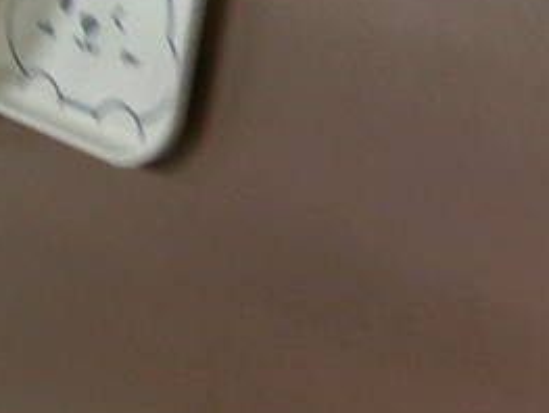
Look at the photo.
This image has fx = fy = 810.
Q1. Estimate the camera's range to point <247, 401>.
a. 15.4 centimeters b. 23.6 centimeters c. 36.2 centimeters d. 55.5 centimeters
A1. c.

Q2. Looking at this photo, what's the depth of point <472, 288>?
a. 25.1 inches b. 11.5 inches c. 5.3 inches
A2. b.

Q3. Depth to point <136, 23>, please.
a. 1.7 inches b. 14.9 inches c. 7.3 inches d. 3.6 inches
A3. b.

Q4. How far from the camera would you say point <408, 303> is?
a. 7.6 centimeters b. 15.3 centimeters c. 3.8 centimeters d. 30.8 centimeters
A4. d.

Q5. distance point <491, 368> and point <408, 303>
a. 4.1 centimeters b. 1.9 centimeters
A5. a.

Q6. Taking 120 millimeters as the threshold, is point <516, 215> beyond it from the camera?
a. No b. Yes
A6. b.

